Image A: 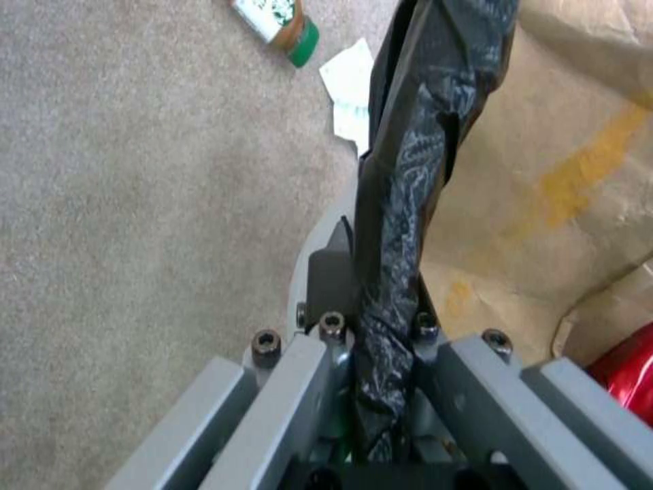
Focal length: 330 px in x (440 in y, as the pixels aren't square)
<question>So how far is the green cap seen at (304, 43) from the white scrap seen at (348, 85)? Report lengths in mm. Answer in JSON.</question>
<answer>{"result_mm": 96}</answer>
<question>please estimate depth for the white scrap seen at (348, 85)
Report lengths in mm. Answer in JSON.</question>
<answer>{"result_mm": 440}</answer>
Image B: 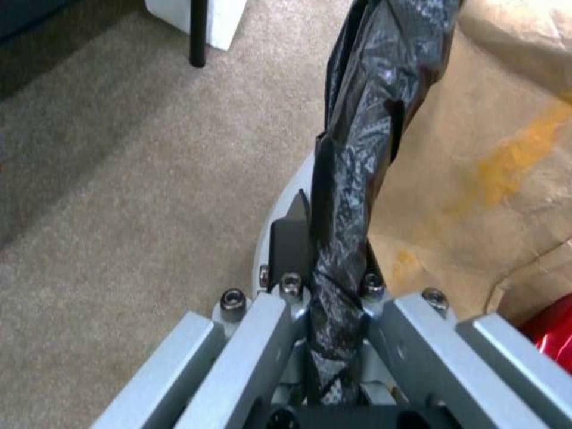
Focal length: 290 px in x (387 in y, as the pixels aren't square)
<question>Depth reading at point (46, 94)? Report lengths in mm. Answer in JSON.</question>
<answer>{"result_mm": 387}</answer>
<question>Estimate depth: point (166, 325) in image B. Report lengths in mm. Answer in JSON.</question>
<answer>{"result_mm": 354}</answer>
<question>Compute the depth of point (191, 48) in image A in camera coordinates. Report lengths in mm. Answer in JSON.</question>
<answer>{"result_mm": 328}</answer>
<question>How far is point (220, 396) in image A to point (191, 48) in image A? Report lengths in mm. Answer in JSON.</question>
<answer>{"result_mm": 326}</answer>
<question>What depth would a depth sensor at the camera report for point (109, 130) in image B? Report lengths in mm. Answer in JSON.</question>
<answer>{"result_mm": 400}</answer>
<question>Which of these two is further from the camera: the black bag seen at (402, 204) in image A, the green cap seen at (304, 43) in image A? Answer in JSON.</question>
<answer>{"result": "green cap"}</answer>
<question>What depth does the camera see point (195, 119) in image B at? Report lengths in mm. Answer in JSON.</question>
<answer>{"result_mm": 447}</answer>
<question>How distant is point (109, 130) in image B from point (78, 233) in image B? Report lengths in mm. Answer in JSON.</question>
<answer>{"result_mm": 115}</answer>
